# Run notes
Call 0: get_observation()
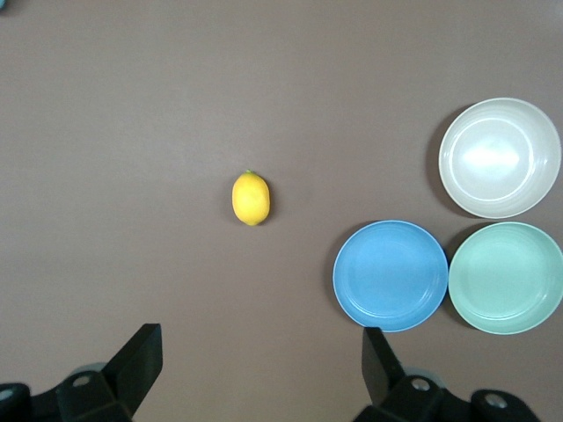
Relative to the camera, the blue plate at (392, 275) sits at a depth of 60.5cm.
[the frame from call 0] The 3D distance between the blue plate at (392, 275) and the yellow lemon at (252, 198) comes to 28.4cm.
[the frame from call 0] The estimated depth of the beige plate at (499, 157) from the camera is 57.5cm.
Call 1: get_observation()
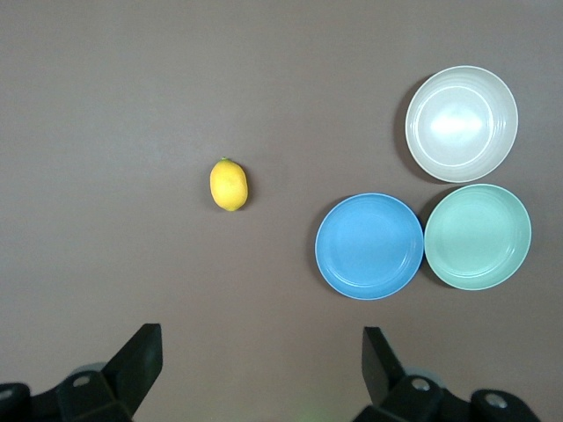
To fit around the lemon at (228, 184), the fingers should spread 6.4cm.
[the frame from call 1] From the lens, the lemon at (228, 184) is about 56.0cm away.
